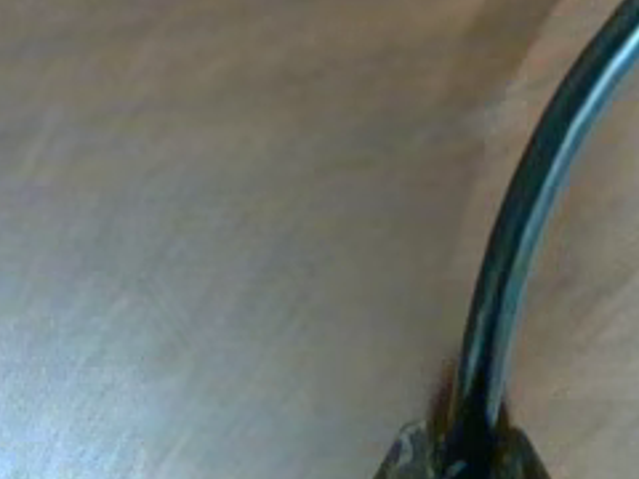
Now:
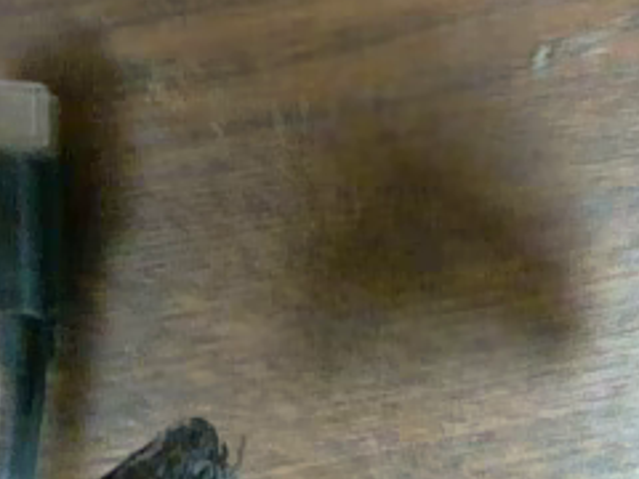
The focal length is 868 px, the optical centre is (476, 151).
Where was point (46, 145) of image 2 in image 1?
moved
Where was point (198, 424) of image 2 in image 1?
on the gripper
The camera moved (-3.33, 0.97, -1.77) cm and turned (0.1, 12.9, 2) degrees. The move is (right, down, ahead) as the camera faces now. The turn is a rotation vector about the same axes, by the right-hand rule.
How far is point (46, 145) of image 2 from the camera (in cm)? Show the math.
Match in image 1: it moved, so can't triangulate
Depth by eye: about 10.1 cm
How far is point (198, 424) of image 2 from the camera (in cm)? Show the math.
Match in image 1: it moves with the camera, so can't triangulate
Depth by eye: about 9.1 cm
